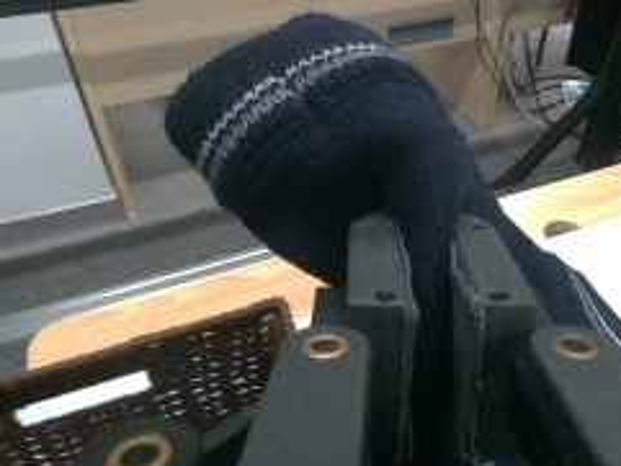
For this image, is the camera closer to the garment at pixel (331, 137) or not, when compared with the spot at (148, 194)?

yep

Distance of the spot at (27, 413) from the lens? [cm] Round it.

approximately 36 cm

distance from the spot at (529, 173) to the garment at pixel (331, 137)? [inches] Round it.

approximately 66 in

